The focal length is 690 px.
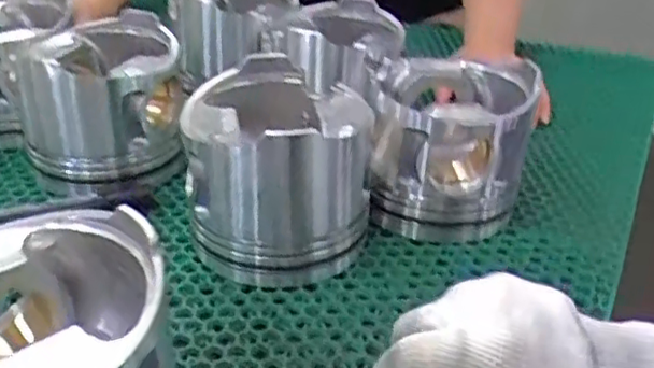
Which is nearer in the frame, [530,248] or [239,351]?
[239,351]

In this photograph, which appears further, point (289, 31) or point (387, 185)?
point (289, 31)

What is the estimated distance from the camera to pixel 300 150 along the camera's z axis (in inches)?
14.23

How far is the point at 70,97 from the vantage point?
44.7 cm

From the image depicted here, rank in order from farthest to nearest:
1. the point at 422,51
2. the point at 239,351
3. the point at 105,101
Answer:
the point at 422,51
the point at 105,101
the point at 239,351

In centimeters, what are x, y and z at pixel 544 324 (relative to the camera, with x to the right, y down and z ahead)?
(9.2, 5.9, 28.9)

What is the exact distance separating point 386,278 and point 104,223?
0.179m

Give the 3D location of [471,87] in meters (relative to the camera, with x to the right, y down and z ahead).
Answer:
(0.097, -0.064, 0.458)

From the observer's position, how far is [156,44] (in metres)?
0.488

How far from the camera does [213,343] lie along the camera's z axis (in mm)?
359

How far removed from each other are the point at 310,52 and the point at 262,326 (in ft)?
0.689

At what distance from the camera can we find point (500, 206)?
17.70 inches

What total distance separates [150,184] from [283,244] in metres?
0.130

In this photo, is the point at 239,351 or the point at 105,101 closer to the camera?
the point at 239,351

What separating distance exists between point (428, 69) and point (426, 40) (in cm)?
31.6

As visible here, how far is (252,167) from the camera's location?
0.369 metres

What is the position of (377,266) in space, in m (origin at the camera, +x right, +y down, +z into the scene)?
(0.030, 0.050, 0.414)

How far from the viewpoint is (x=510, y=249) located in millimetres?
438

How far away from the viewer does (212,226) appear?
0.391 metres

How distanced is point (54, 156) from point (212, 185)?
151mm

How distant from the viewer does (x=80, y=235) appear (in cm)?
29.7

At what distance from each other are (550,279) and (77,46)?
0.361 meters

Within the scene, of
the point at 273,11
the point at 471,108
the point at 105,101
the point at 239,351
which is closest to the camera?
the point at 239,351
